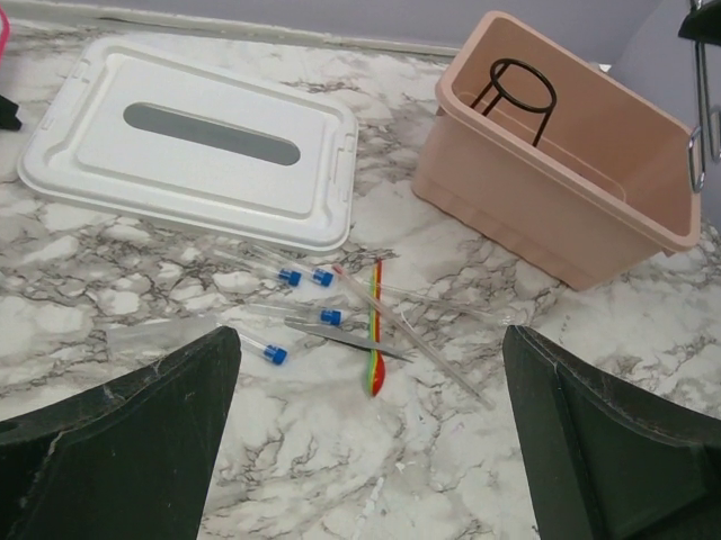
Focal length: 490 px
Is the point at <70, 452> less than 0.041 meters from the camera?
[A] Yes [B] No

[B]

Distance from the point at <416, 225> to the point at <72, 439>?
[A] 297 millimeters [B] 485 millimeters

[B]

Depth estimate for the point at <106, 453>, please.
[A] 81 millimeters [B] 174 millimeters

[A]

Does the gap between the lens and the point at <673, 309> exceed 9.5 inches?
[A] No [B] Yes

[B]

